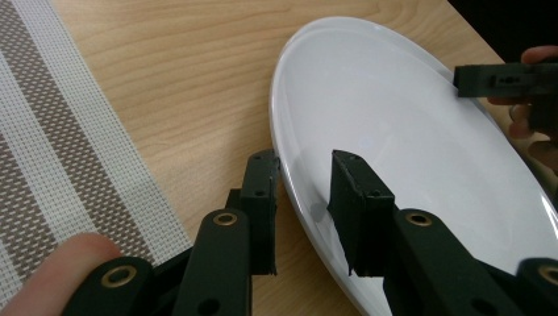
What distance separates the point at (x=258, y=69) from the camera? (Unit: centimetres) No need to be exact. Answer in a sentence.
The distance from the camera to the point at (x=258, y=69) is 18 centimetres.
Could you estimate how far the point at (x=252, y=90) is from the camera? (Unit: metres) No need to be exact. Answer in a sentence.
The depth of the point at (x=252, y=90) is 0.16 metres.
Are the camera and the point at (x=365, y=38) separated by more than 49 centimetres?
No.
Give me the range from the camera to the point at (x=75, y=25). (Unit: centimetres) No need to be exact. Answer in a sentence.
The point at (x=75, y=25) sits 13 centimetres from the camera.
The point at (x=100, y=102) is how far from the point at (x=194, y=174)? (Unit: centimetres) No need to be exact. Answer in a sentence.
A straight line from the point at (x=194, y=174) to the point at (x=100, y=102) would be 5 centimetres long.
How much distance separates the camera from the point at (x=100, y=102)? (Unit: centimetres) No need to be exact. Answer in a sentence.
Seen from the camera, the point at (x=100, y=102) lies at a depth of 12 centimetres.
